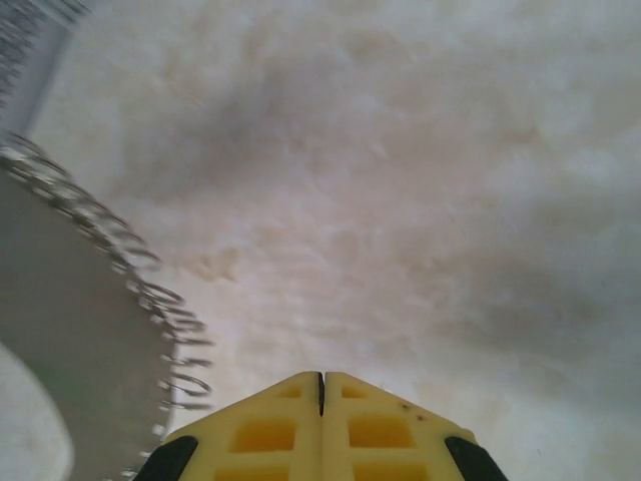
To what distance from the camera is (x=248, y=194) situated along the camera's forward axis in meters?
0.307

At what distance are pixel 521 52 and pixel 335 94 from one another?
0.125 m

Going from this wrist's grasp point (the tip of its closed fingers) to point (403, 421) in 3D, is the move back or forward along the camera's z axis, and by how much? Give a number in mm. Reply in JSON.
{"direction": "back", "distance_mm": 24}

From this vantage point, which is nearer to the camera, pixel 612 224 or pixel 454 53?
pixel 612 224

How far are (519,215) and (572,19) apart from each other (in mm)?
117

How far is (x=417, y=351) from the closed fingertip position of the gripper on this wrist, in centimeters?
12.0

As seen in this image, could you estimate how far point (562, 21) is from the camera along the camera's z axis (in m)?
0.217

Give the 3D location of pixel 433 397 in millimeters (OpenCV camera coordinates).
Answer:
(55, 74, 191)

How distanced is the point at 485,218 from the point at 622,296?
68 mm

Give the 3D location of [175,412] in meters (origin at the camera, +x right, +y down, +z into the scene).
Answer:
(-0.102, 0.117, 0.274)

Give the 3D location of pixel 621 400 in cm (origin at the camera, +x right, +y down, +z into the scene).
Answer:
(11.9, 6.1, 15.4)

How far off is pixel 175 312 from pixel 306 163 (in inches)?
6.05

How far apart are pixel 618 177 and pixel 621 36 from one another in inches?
3.10

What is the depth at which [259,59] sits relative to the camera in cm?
35.7

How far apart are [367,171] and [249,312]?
122mm

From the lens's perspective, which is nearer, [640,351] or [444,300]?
[640,351]

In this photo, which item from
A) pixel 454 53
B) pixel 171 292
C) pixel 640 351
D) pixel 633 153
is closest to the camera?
pixel 640 351

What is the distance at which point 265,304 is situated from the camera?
0.264 meters

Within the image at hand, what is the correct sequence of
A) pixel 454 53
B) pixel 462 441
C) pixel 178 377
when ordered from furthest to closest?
1. pixel 178 377
2. pixel 454 53
3. pixel 462 441

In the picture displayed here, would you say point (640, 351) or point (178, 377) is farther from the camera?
point (178, 377)

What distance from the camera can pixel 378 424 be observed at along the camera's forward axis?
2.82 inches

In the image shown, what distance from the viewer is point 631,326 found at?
0.160m

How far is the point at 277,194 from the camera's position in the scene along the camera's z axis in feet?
0.952

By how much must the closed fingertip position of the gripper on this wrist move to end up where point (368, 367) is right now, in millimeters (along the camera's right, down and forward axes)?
(25, 31, 119)

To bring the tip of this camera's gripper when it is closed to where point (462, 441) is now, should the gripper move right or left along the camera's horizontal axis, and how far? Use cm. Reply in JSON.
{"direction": "right", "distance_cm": 2.2}

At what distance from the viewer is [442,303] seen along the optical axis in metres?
0.203

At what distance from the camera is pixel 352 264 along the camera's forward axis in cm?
23.9
